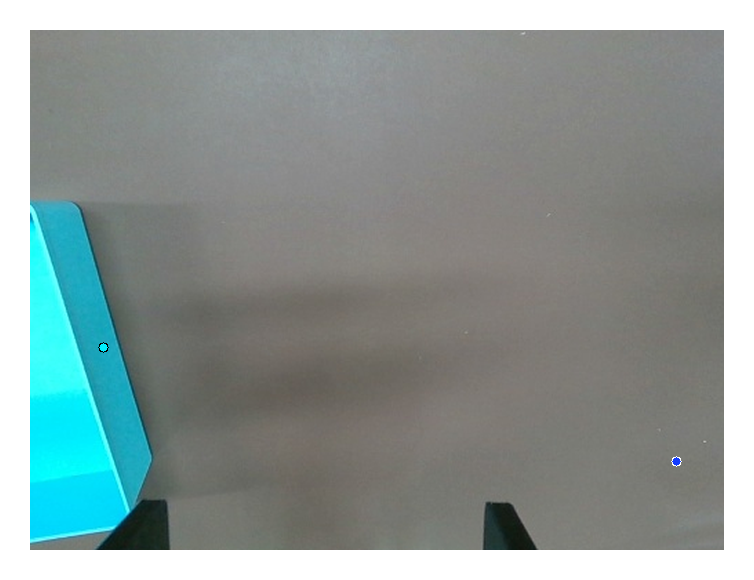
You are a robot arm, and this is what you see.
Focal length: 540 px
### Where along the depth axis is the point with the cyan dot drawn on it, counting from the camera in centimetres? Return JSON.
{"value_cm": 52.1}

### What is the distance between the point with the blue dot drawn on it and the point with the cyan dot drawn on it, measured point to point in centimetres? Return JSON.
{"value_cm": 68.6}

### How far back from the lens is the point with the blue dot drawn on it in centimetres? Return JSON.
{"value_cm": 67.3}

